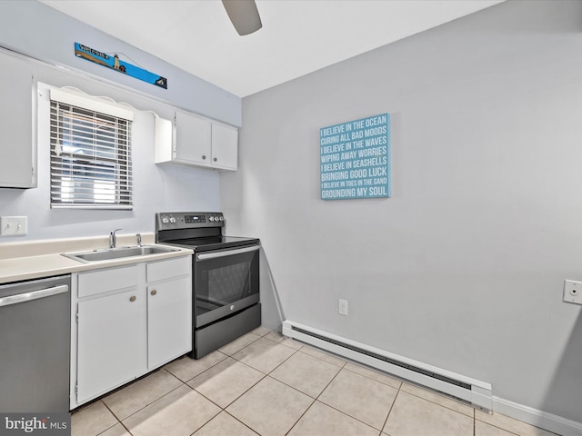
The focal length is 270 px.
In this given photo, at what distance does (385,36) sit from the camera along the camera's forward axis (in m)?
1.94

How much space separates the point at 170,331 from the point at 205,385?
47 centimetres

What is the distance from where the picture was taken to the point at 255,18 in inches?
51.3

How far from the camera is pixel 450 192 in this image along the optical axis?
179 cm

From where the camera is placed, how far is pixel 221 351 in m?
2.35

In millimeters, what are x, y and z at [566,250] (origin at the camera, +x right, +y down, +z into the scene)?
(1484, 174, 1463)

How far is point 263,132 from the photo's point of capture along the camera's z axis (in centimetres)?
279

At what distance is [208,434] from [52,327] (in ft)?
3.32

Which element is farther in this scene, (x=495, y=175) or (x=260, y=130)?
(x=260, y=130)

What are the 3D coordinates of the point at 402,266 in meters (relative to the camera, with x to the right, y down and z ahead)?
(0.81, 0.36, 1.99)

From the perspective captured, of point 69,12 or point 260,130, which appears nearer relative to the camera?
point 69,12

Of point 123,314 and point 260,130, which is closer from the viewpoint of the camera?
point 123,314

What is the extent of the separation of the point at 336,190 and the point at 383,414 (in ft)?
5.10

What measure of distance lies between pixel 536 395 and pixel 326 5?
2604 millimetres

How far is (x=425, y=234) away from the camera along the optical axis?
1.89m

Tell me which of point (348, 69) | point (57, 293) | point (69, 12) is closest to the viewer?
point (57, 293)

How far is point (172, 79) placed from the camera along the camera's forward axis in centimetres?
234

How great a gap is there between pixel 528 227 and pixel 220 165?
2.52 metres

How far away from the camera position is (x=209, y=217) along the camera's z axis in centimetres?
298

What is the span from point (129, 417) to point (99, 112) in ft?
7.20

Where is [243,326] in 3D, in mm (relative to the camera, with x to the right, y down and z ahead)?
(-459, 1044, 2613)

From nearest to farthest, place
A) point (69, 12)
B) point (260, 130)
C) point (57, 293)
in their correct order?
1. point (57, 293)
2. point (69, 12)
3. point (260, 130)

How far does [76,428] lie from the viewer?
149 centimetres
